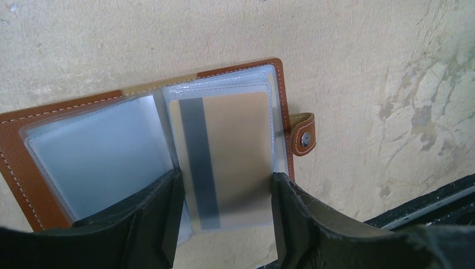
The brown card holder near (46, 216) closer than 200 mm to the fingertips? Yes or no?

yes

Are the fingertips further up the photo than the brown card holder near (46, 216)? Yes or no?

yes

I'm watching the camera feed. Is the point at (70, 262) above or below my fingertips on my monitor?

below

